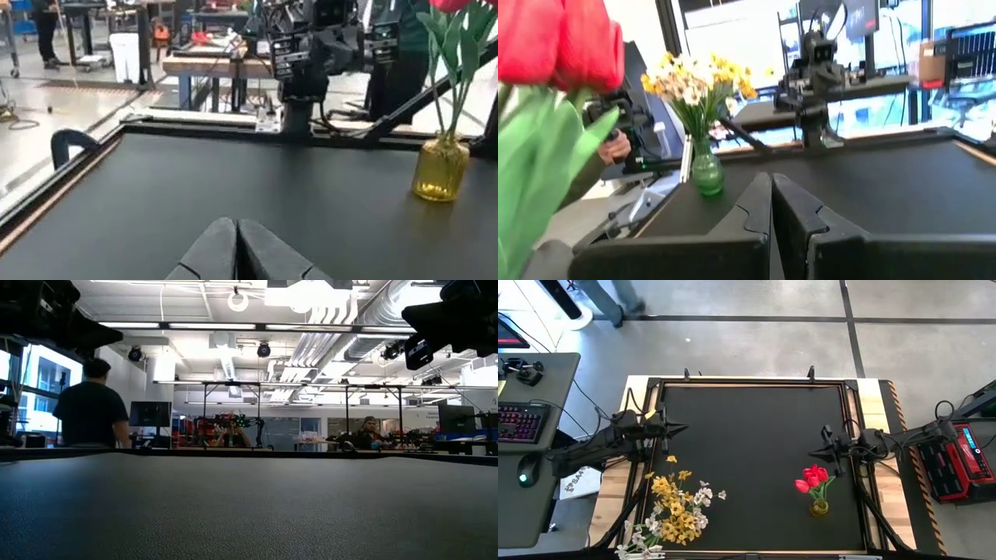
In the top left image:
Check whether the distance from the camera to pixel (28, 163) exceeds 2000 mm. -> Yes
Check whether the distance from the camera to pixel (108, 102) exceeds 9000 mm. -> No
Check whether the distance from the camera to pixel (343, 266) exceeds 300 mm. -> Yes
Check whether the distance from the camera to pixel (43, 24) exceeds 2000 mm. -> Yes
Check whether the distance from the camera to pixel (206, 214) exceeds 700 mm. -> No
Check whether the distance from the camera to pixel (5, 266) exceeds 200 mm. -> Yes
